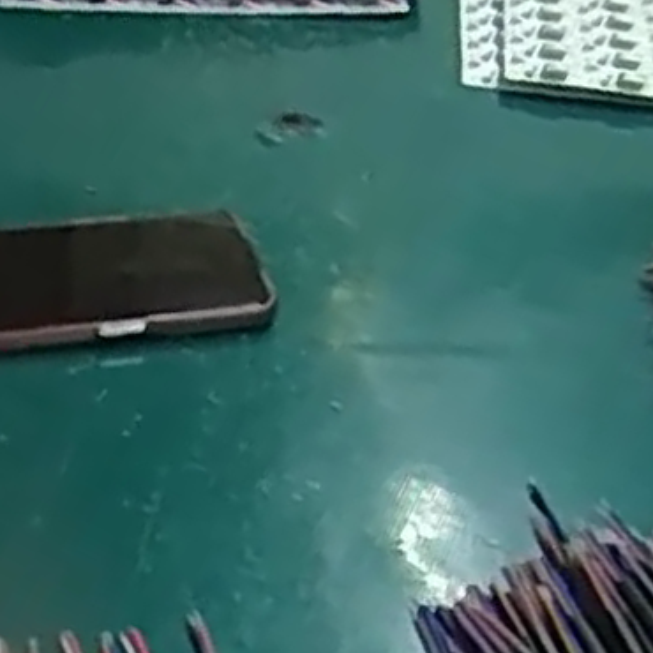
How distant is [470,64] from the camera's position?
699mm

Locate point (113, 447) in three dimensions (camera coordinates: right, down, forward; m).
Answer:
(-0.075, 0.043, 0.432)

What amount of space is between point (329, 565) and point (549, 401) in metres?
0.350

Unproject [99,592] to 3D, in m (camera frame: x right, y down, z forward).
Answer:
(-0.069, 0.081, 0.372)

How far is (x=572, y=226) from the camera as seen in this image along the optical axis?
2.331ft

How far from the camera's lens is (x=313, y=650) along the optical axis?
0.372 metres

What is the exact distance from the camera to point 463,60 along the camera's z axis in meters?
0.704

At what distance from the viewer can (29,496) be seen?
0.401 meters

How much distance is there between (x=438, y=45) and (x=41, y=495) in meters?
0.416

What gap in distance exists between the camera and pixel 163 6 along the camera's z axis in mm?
728

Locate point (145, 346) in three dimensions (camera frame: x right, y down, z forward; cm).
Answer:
(-7.1, 0.8, 48.2)

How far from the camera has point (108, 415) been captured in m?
0.446

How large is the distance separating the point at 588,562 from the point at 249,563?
108 millimetres

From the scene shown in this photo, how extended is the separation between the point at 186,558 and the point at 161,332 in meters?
0.118

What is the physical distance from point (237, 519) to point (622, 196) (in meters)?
0.369

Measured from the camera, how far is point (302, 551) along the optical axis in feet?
1.332

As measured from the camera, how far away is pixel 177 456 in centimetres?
43.3
